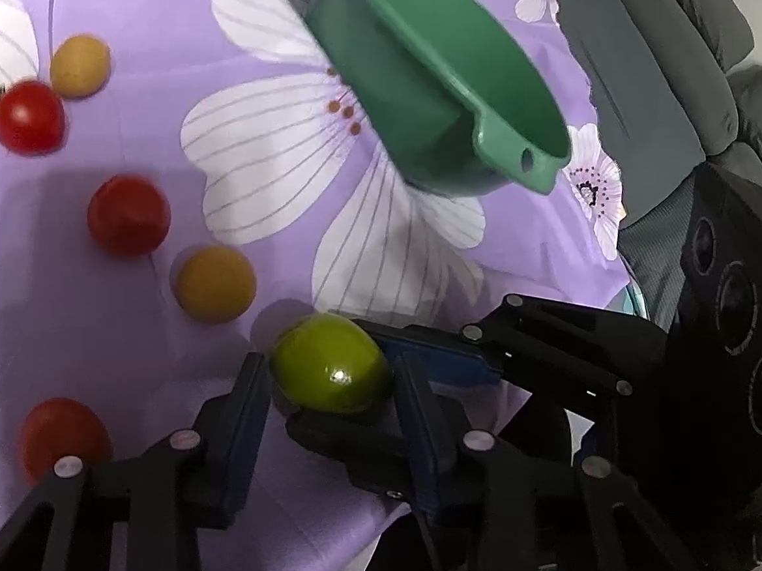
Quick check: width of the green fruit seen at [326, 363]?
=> 31 millimetres
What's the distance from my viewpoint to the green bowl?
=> 159 millimetres
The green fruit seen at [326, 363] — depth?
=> 113 millimetres
